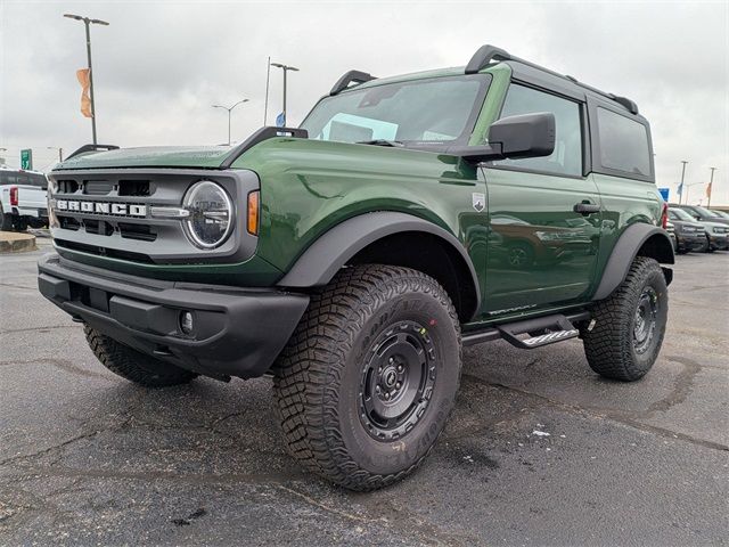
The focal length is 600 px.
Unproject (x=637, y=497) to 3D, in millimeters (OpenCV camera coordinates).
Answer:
(1153, 946, 2518)

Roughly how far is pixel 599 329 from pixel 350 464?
8.12 feet

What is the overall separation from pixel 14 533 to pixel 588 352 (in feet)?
11.6

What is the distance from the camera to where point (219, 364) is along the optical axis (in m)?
2.17

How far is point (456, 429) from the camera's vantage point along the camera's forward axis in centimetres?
320

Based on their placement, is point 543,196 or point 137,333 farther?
point 543,196

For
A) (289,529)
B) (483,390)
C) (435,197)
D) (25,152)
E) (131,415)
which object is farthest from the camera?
(25,152)

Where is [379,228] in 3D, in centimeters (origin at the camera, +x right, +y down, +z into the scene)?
(6, -18, 234)

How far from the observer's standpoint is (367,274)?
2436mm

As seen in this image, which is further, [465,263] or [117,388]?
[117,388]

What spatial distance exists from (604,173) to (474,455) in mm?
2259

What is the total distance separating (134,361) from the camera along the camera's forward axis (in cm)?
340

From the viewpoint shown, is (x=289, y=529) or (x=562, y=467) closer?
(x=289, y=529)

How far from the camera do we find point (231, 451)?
110 inches

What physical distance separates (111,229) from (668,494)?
263cm

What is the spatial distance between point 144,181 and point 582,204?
8.37 ft

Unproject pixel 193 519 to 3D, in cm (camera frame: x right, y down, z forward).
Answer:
(-63, 90, 220)

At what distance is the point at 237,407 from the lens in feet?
11.1

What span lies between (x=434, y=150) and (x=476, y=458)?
1521mm

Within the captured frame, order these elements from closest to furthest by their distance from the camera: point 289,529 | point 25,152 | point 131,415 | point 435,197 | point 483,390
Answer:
point 289,529 → point 435,197 → point 131,415 → point 483,390 → point 25,152

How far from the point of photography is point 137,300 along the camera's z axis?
223 cm

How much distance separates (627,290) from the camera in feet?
13.4

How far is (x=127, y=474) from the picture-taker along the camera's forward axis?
2525mm
